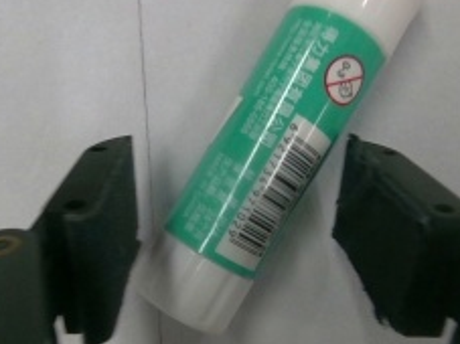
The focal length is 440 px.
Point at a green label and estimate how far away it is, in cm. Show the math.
Pixel: (304, 88)
Edges: (207, 255), (345, 20)
Size in the image = √((345 - 207)² + (255 - 20)²) = 273 px
Physical size ≈ 5.5 cm
Depth = focal length · physical size / size in the image = 440 · 5.5 / 273 = 8.9 cm
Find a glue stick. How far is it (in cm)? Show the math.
Pixel: (353, 9)
Edges: (235, 103), (323, 157)
Size in the image = √((323 - 235)² + (157 - 103)²) = 103 px
Physical size ≈ 2.2 cm
Depth = focal length · physical size / size in the image = 440 · 2.2 / 103 = 9.4 cm
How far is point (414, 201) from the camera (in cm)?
7.2
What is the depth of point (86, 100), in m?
0.116
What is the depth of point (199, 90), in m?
0.115
